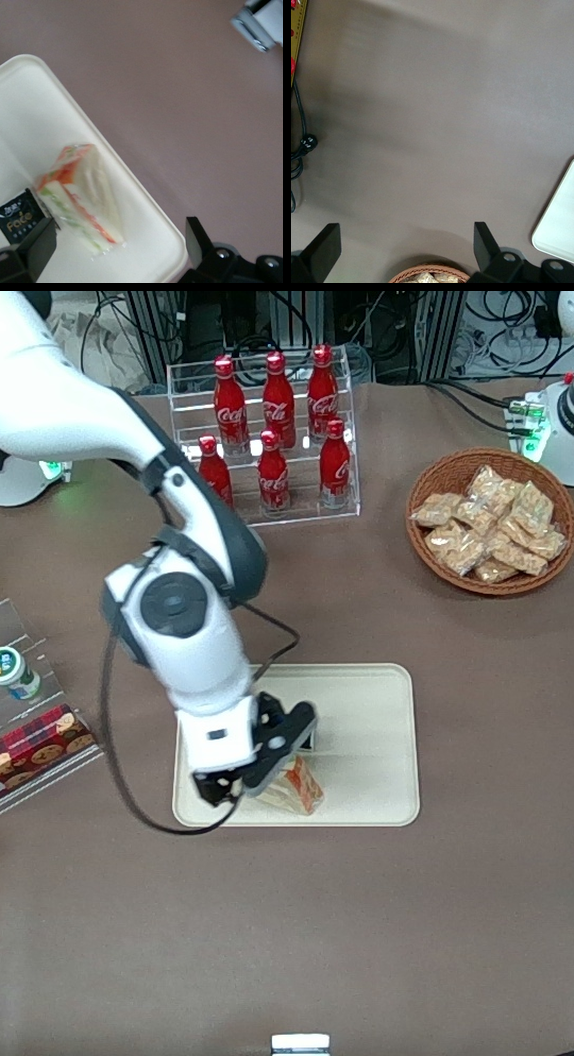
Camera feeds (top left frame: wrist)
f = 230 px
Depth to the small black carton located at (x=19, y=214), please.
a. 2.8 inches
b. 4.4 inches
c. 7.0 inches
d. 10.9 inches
d
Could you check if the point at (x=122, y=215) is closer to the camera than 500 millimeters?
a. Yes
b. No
a
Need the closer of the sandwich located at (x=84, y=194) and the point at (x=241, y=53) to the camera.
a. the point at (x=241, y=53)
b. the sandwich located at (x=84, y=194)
b
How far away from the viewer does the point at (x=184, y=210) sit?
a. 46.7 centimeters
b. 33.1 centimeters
b
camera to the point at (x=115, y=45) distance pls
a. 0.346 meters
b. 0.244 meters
a
